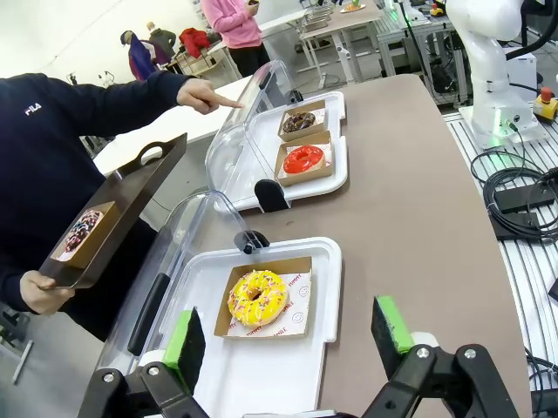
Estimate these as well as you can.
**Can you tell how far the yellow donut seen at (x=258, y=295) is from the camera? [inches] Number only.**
18.9

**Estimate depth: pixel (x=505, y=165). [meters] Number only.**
0.654

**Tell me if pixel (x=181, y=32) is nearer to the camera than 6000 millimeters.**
yes

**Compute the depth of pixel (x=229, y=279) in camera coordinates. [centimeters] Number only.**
50.6

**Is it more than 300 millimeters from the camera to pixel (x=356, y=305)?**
yes

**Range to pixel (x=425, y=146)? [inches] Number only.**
24.0

